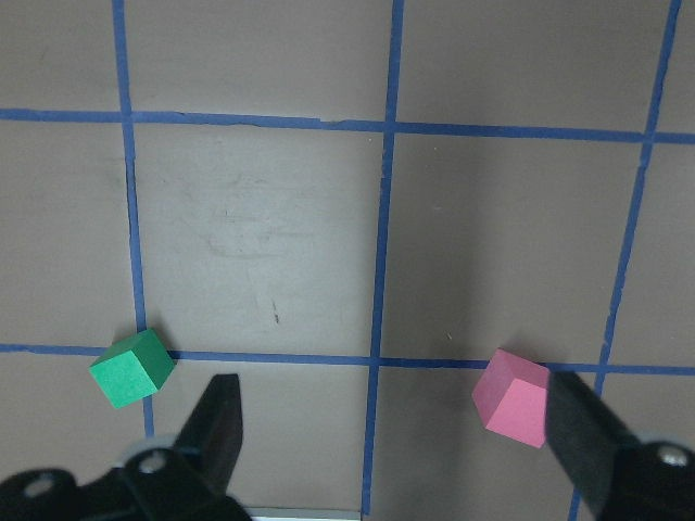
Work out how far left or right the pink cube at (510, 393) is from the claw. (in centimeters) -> Right 12.5 cm.
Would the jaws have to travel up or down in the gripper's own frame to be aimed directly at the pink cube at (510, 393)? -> Down.
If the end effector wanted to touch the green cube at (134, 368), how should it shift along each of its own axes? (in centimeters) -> Left 22.7 cm, down 12.8 cm and forward 29.3 cm.
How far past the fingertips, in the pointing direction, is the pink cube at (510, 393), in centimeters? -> 28.9 cm.
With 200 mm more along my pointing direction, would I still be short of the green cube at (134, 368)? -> Yes.
